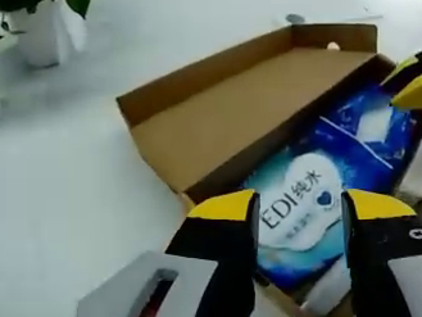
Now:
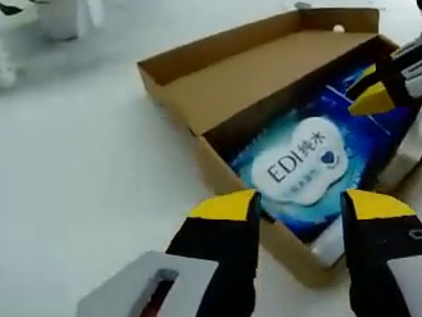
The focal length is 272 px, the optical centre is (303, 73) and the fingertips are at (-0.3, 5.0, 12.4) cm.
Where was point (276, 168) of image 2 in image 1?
[269, 214]
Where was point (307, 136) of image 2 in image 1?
[301, 176]
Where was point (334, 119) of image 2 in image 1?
[330, 155]
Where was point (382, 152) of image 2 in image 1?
[385, 186]
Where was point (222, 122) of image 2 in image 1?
[207, 174]
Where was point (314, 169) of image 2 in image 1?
[310, 213]
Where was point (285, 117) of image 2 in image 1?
[277, 155]
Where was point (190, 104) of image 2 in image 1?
[171, 149]
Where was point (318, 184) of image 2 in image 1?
[314, 228]
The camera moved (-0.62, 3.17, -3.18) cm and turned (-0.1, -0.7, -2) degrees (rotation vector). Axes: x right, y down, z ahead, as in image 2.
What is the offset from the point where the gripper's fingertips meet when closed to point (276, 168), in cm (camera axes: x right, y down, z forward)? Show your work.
In image 1: (269, 214)
Lens distortion: too large to triangulate
Estimated depth ≈ 25.5 cm
Right of the camera ≈ -2.7 cm
Down from the camera ≈ 9.4 cm
Offset = (right, down, depth) − fingertips = (-2.7, 9.4, 25.5) − (-0.3, 5.0, 12.4) = (-2.4, 4.4, 13.1) cm
If I closed now, would that point be between the fingertips? no
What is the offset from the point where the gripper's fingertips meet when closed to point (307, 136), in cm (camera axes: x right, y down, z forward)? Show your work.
In image 1: (301, 176)
Lens distortion: too large to triangulate
Estimated depth ≈ 28.6 cm
Right of the camera ≈ 0.4 cm
Down from the camera ≈ 6.8 cm
Offset = (right, down, depth) − fingertips = (0.4, 6.8, 28.6) − (-0.3, 5.0, 12.4) = (0.7, 1.8, 16.2) cm
If I closed now, would that point be between the fingertips? no
